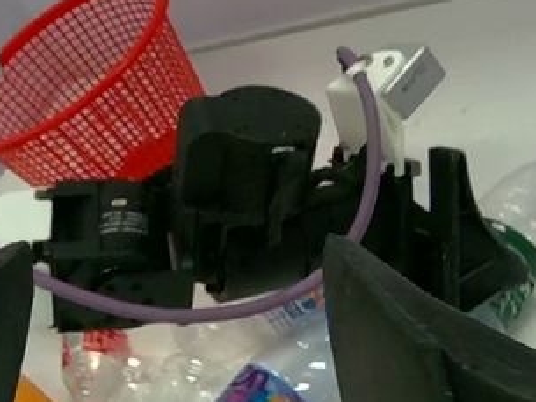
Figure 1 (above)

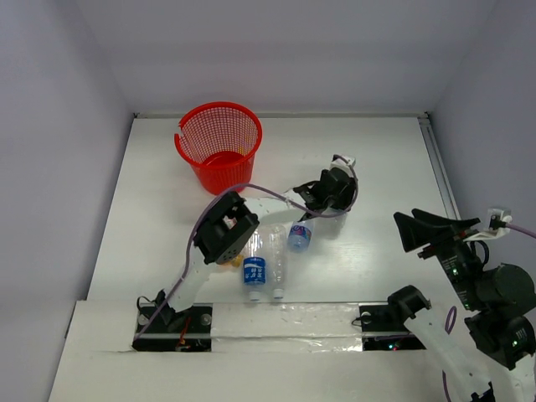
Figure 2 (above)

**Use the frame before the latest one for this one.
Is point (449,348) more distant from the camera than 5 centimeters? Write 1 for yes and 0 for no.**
1

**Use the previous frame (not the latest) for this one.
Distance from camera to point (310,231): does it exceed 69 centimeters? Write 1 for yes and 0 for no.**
0

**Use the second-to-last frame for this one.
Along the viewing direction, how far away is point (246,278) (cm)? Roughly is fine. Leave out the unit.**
37

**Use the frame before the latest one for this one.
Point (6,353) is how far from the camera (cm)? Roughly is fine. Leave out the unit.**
12

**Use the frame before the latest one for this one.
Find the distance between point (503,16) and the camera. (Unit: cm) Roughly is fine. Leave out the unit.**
72

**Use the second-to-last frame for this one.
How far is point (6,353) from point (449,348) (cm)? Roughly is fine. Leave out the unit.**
8

